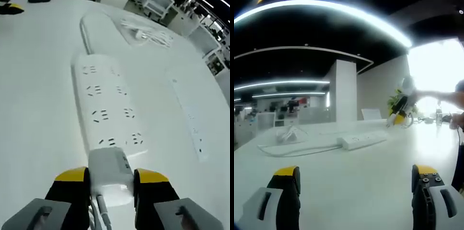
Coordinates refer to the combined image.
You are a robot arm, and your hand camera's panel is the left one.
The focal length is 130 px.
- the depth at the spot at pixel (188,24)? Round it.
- Approximately 76 inches.
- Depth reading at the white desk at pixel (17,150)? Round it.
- Somewhere near 6 inches.
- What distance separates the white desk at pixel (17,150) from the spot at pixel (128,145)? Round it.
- That's roughly 6 inches.
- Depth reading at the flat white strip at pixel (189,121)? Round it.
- Maybe 13 inches.
